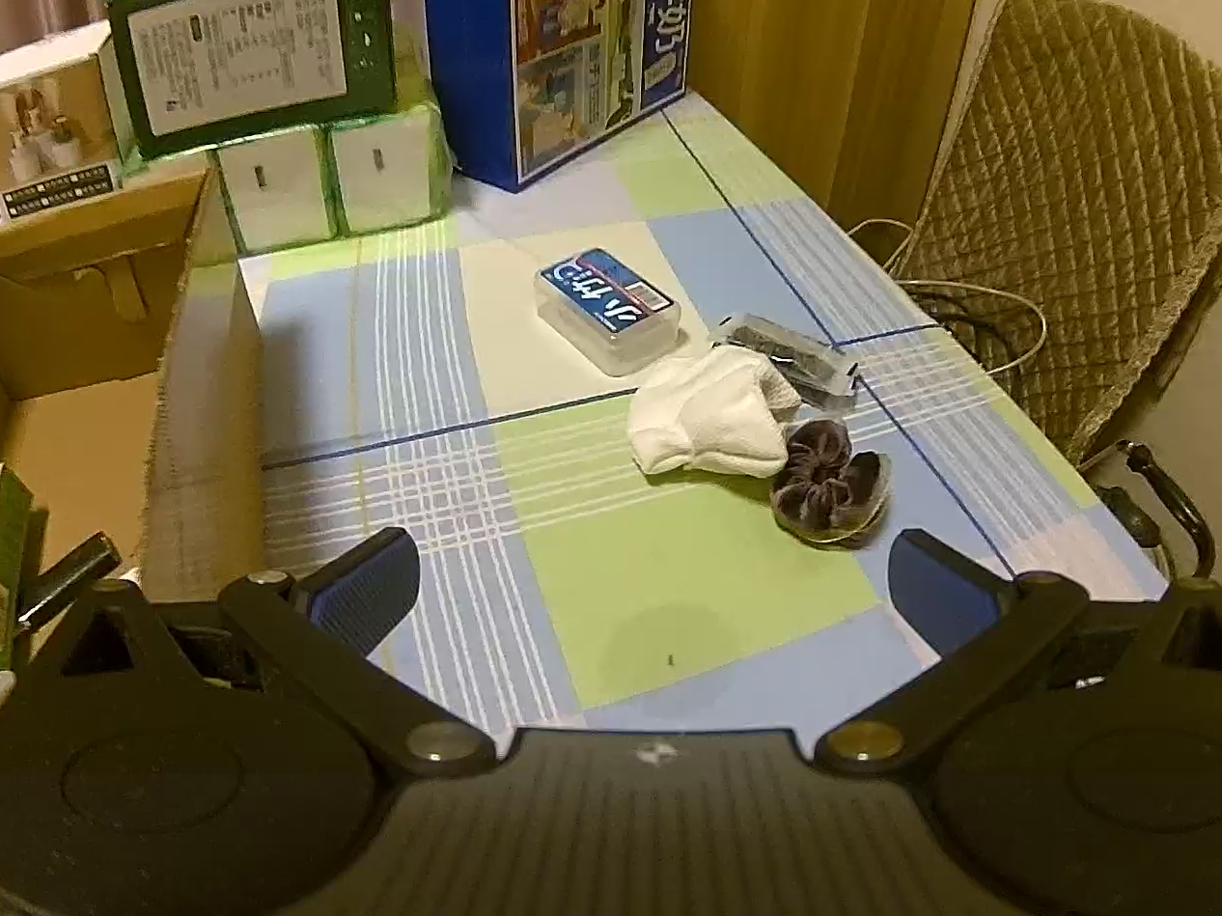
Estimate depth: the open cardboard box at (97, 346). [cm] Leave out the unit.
36.1

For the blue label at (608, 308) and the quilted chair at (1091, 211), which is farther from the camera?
quilted chair

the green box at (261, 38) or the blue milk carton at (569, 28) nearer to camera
green box

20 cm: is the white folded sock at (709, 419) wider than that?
no

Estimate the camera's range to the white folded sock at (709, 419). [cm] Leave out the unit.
34.9

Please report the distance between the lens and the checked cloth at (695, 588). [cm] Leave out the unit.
32.1

